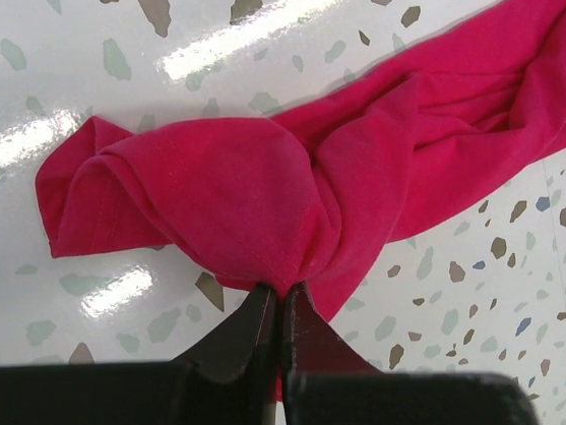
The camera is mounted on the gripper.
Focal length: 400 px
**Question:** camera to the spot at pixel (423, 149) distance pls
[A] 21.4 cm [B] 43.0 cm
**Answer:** A

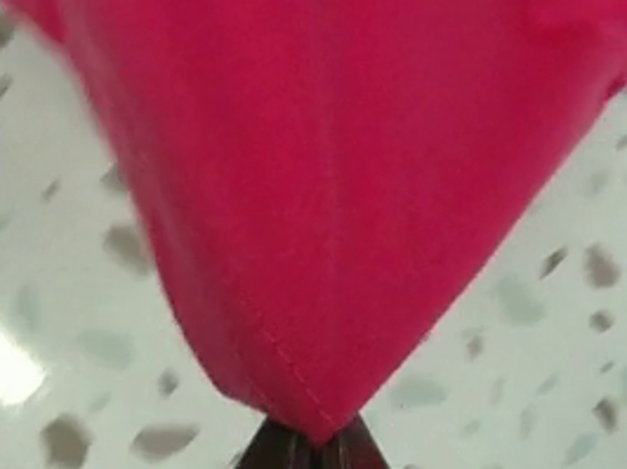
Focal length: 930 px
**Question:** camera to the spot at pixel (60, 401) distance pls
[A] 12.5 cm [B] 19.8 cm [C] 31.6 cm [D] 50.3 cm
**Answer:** C

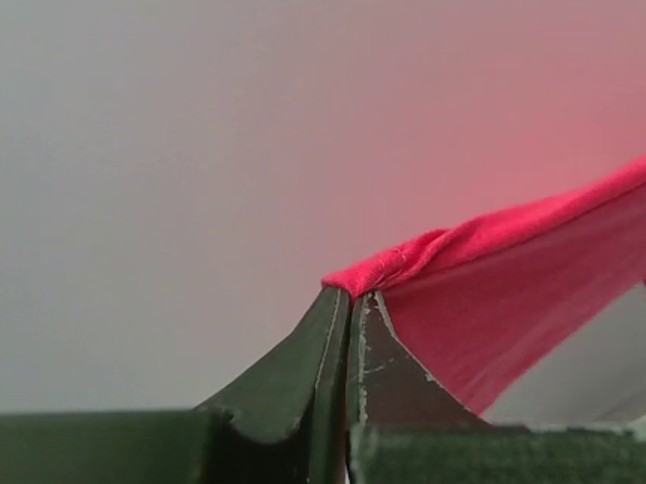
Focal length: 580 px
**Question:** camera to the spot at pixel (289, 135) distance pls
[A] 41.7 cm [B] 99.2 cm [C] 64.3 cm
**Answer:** A

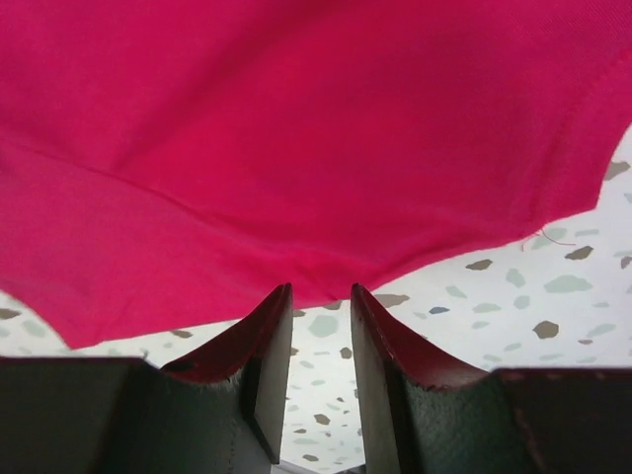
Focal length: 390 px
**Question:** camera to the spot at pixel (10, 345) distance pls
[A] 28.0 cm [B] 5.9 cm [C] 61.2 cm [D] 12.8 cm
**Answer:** A

